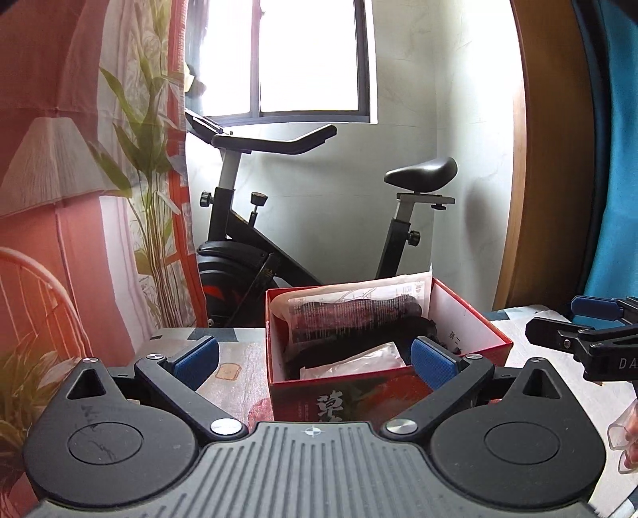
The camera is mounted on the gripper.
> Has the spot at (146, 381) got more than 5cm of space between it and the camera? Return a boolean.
True
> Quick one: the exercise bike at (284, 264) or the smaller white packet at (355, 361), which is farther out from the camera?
That's the exercise bike.
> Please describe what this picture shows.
A gripper with blue pads faces an open red box holding packets on a table, with an exercise bike beneath a window in the background.
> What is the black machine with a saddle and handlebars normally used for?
Indoor cycling exercise
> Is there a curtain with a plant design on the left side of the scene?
Yes, there is.
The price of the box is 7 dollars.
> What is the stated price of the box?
The stated price of the box is 7 dollars.
